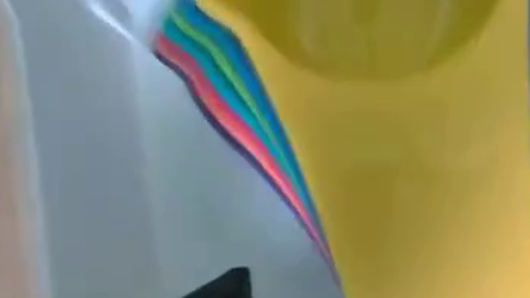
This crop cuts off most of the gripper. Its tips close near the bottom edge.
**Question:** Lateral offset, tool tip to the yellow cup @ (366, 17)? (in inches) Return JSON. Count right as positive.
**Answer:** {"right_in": -0.2}

